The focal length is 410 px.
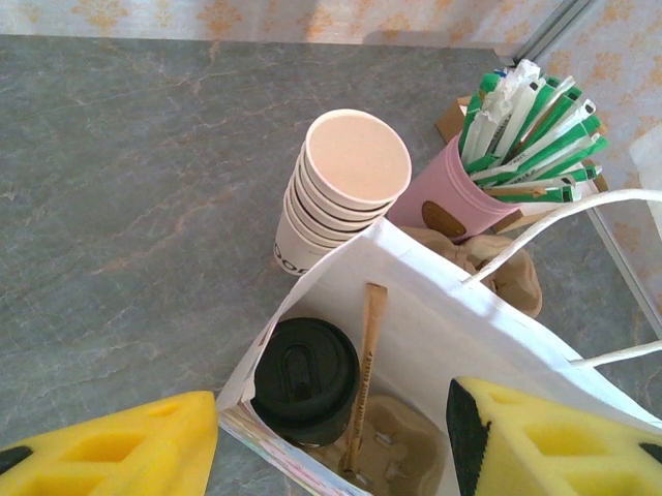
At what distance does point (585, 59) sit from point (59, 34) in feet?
2.806

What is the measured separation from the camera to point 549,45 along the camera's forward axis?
0.798 meters

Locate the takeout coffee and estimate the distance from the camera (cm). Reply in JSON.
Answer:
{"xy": [307, 377], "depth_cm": 29.1}

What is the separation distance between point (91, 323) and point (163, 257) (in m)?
0.093

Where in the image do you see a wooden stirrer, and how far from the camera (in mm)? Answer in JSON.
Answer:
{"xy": [364, 362], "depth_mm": 306}

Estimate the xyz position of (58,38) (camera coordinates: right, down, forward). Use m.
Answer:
(-0.328, -0.258, 0.494)

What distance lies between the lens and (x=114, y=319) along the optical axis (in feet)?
1.291

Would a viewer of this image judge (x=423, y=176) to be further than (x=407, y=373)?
Yes

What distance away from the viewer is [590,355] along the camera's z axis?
1.870ft

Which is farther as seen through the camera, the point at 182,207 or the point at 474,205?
the point at 182,207

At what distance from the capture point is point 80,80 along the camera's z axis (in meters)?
0.482

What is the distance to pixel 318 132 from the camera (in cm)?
31.6

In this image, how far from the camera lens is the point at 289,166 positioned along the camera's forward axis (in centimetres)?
53.0

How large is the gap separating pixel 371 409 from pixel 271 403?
6.39 inches

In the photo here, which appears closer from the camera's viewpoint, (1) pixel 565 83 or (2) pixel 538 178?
(1) pixel 565 83

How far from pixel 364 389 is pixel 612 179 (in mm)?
698

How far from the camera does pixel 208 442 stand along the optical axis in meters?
0.089

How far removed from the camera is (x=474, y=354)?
0.264m

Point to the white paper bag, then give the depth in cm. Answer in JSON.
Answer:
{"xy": [445, 320], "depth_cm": 25.3}

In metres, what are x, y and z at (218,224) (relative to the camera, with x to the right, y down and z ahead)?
(-0.123, -0.028, 0.467)
